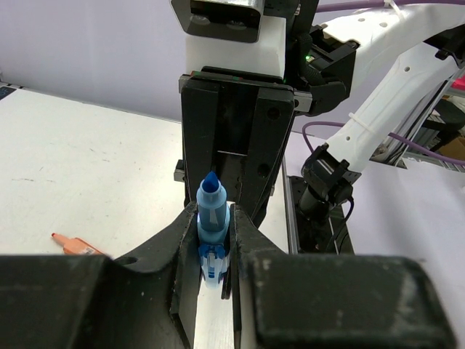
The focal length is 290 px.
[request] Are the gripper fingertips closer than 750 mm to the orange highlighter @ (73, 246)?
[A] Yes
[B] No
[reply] A
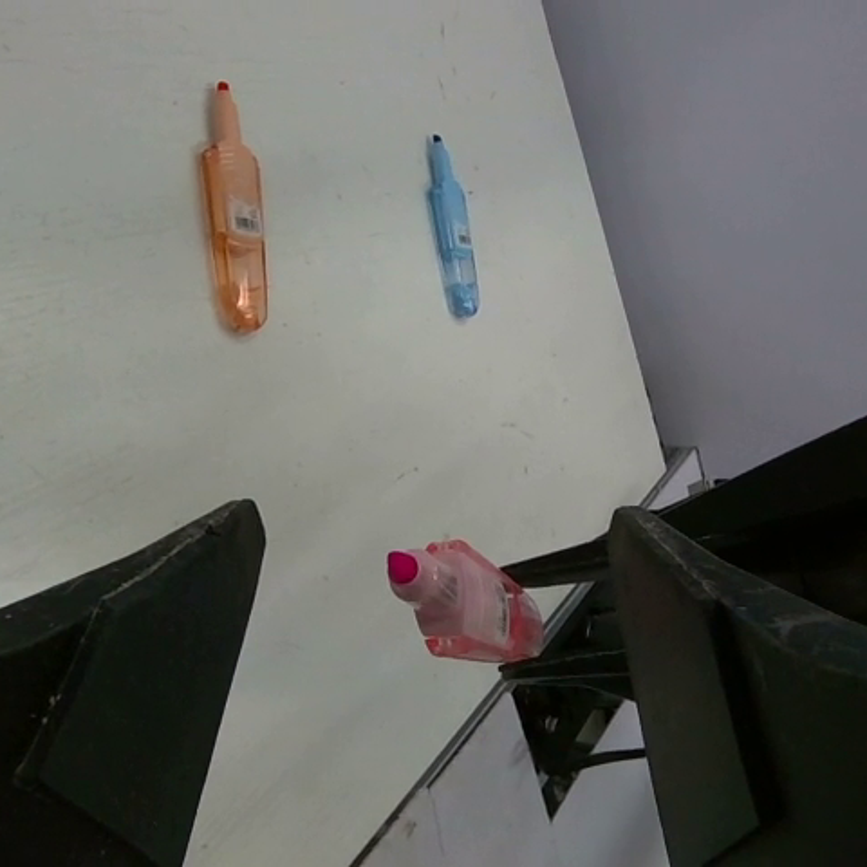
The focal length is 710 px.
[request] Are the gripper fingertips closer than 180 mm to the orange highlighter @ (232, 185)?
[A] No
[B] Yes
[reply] A
